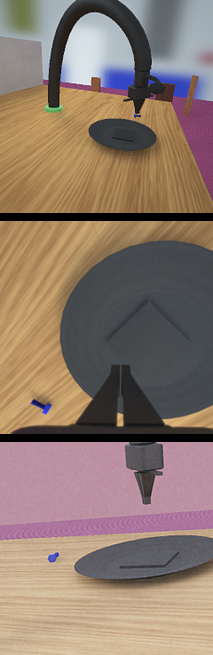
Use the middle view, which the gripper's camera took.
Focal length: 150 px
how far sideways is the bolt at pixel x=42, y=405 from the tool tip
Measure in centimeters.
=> 14.5cm to the left
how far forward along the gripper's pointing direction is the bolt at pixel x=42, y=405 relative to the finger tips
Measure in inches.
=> About 4.4in
